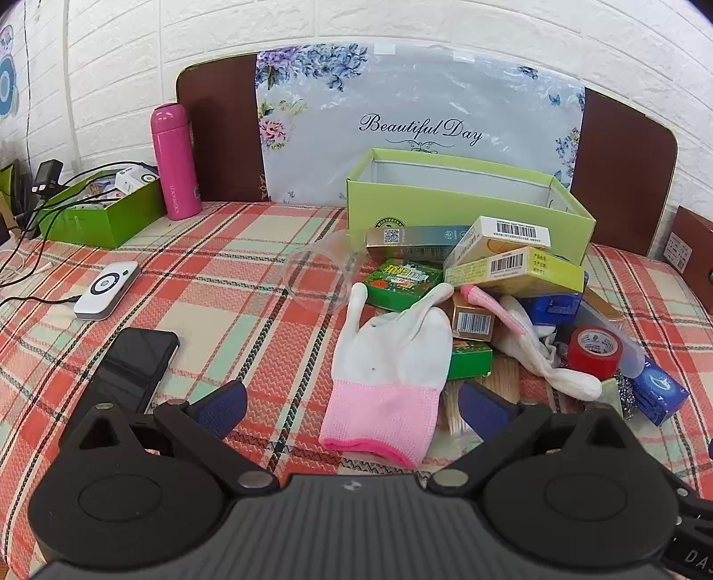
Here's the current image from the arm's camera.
For pixel [309, 106] and the white glove at [392, 357], how much farther from the camera is the first, in centimeters? Tell me briefly.
Depth difference is 18.4 cm.

distance the white glove at [392, 357] and pixel [158, 52]
(Unit: centimeters) Tell me briefly.
62.8 cm or so.

Give me the depth of pixel [354, 161]. (Unit: centimeters) Tell me briefly.
I'd say 45.2 cm.

In the actual world, pixel [326, 327] is how far from pixel [324, 147], in centimeters? Tell me briefly.
Around 29.4 cm, point to point.

What's the length of the vector from pixel [354, 161] to pixel [379, 36], in centimeters? Tell me briefly.
That's roughly 19.5 cm.

How far does pixel [309, 106] sit from pixel [607, 358], in centimeters? Tell me briefly.
About 45.6 cm apart.

How far back from the lens is pixel [324, 147], in centimeters? Tell me briefly.
44.6 cm from the camera.

